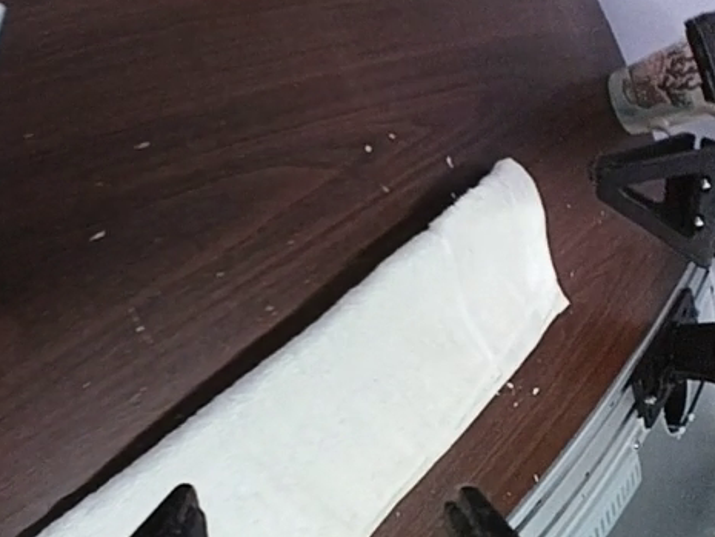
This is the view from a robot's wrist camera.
the spot at pixel 408,193 distance from viewpoint = 31.2 centimetres
farther from camera (the spot at pixel 272,200 vs the spot at pixel 97,111) = The spot at pixel 272,200
the spot at pixel 677,497 distance to camera = 52.3 centimetres
the spot at pixel 74,96 distance from lens = 20.3 centimetres
the spot at pixel 617,113 vs the spot at pixel 234,451 nearer camera = The spot at pixel 234,451
